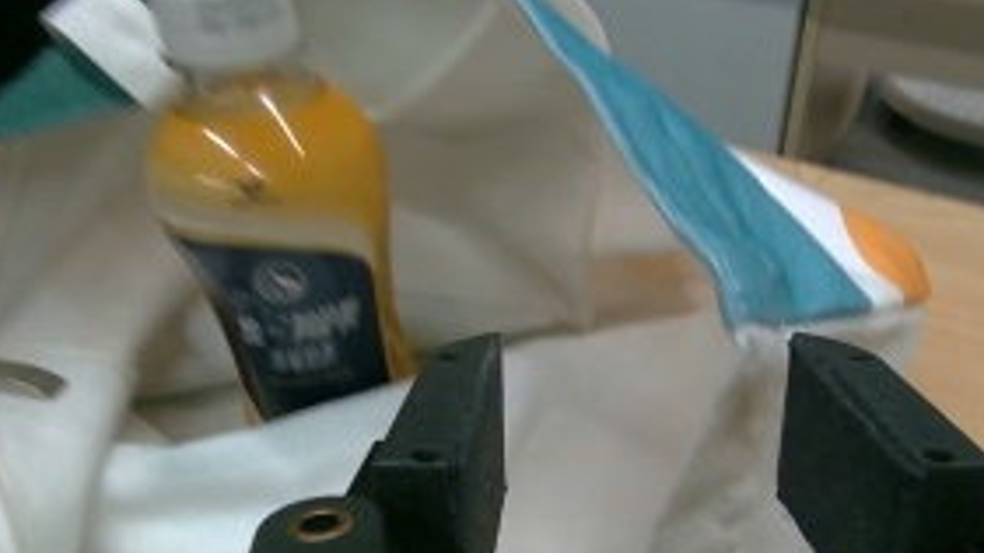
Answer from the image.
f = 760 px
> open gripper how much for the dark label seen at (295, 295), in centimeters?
4.4 centimeters.
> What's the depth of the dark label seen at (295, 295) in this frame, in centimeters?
20.9 centimeters.
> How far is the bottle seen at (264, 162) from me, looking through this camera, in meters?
0.185 meters.
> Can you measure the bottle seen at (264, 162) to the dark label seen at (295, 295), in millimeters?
39 millimeters.
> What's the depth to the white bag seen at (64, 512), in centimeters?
20.2 centimeters.
